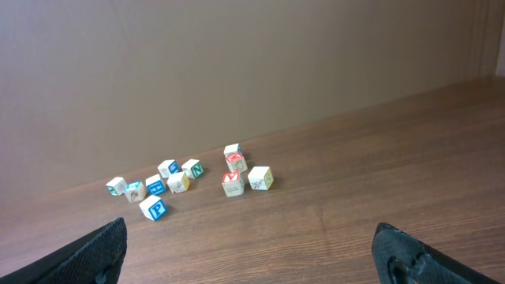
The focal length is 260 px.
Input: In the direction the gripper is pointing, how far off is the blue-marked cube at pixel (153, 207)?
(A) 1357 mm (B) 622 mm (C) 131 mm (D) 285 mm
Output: (D)
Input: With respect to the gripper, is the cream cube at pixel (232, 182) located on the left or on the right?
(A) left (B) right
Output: (A)
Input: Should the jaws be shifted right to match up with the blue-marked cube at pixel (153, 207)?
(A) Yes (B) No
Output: (B)
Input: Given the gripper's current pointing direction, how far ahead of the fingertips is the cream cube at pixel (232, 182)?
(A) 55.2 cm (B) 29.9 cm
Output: (B)
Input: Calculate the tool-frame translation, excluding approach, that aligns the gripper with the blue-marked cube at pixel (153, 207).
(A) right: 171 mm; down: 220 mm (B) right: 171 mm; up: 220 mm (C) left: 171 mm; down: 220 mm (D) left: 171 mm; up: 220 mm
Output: (C)
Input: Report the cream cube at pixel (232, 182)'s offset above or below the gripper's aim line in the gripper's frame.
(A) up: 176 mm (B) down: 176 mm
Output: (B)
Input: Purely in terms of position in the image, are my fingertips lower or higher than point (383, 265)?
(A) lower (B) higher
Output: (B)
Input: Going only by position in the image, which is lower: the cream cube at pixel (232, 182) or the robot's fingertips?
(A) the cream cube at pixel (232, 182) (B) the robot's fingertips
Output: (B)
